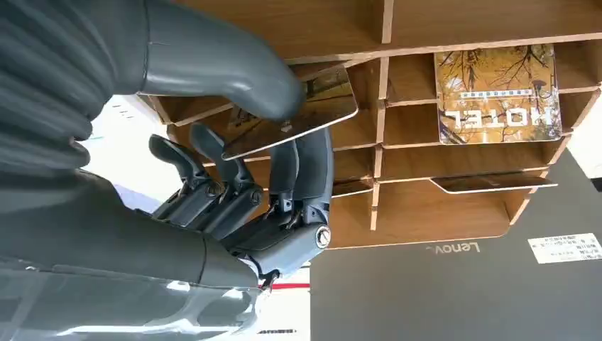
- In this photo, does pixel x=160, y=178 lie less than 55 centimetres from the point the shot was taken from? Reply YES or NO.
- YES.
- Would you say pixel x=587, y=132 lies more than 57 centimetres from where the camera is? Reply YES or NO.
- NO.
- Using depth, how far is pixel x=559, y=323 from pixel x=587, y=132? No need to be exact. Write numbers in words.
- Twenty-five centimetres.
- How far do you reckon pixel x=417, y=114 is from pixel x=522, y=284? No need to be exact. Write numbers in words.
- Twenty-seven centimetres.
- How far does the camera sit from pixel x=417, y=114? No need to be exact. Write numbers in words.
- Eighteen centimetres.
- Quick one: depth of pixel x=522, y=284? No need to be exact. Write numbers in words.
- Thirty-three centimetres.
